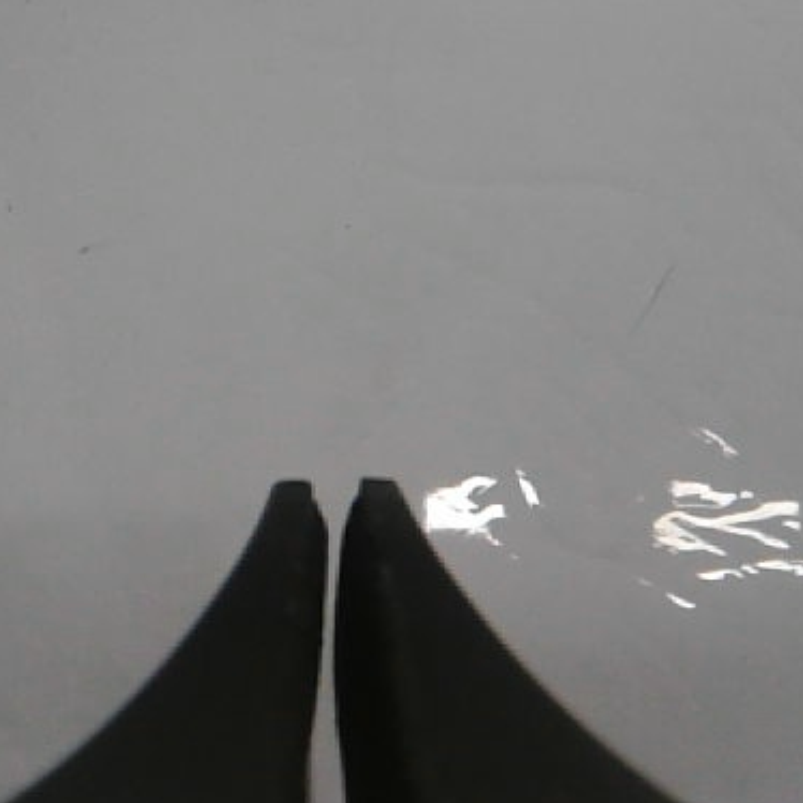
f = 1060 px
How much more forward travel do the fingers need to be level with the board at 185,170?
~10.5 centimetres.
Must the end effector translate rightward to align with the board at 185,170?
No.
